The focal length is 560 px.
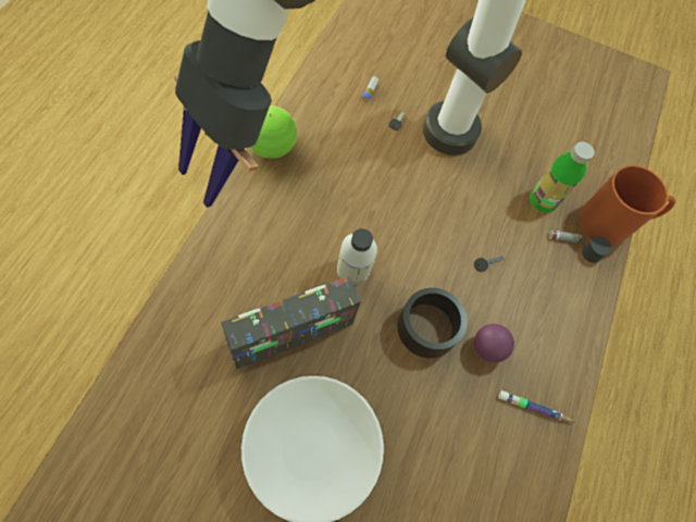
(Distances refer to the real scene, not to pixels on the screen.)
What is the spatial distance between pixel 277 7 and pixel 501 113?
72.7cm

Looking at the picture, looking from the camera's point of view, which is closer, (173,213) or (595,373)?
(595,373)

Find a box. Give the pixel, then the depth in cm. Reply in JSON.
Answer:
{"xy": [290, 322], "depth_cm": 72.9}

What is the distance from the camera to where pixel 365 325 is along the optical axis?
0.841 m

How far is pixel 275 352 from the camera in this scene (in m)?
0.802

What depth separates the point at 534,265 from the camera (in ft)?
3.004

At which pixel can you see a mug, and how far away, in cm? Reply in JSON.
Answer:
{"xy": [619, 216], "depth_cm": 87.6}

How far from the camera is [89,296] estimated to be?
5.500ft

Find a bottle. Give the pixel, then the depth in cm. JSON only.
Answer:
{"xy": [561, 177], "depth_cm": 87.6}

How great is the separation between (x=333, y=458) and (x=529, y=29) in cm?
91.6

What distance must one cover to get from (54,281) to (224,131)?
146.1 centimetres

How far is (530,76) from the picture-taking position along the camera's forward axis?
1.091 meters

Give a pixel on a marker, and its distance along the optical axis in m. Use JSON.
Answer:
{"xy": [533, 407], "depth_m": 0.805}

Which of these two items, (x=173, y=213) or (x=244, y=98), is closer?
(x=244, y=98)

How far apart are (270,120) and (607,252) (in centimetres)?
57.7

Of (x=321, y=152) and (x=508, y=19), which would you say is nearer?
(x=508, y=19)

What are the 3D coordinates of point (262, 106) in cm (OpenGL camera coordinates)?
(-6.9, 12.5, -45.3)

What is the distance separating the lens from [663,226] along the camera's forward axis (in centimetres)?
200.9

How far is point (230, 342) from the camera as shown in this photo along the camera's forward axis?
2.329ft

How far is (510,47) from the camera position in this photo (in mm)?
803

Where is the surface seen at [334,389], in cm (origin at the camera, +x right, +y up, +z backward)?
(-1.8, -17.4, -76.2)
